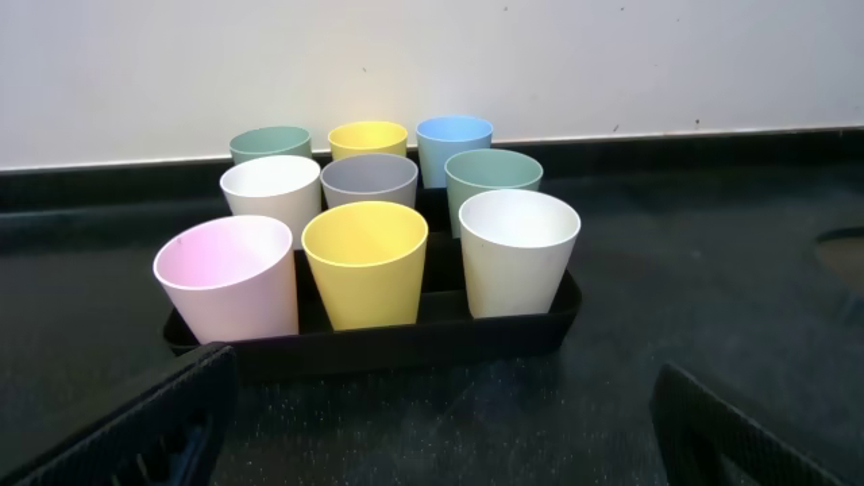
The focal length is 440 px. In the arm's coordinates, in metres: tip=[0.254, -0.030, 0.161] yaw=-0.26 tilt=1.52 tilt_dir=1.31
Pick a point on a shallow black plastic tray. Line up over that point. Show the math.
Shallow black plastic tray: pixel (378, 346)
Where the gripper would land: below the image
Offset right in the image ≈ -0.036 m
Offset up in the image ≈ 0.131 m
Image right, in the arm's axes = (cos(yaw), sin(yaw)) = (cos(-0.26), sin(-0.26)) = (0.966, -0.257)
Image up, in the arm's axes = (-sin(yaw), cos(yaw)) = (0.257, 0.966)
Move = offset right * image right + offset up * image up = -0.036 * (0.966, -0.257) + 0.131 * (0.257, 0.966) = (-0.001, 0.136) m
Goal = tip + move = (0.254, -0.030) + (-0.001, 0.136) = (0.253, 0.106) m
Length of the move = sqrt((-0.001)^2 + 0.136^2) = 0.136 m
Lined up before moving (within 0.02 m)? 0.136 >= 0.02, so no
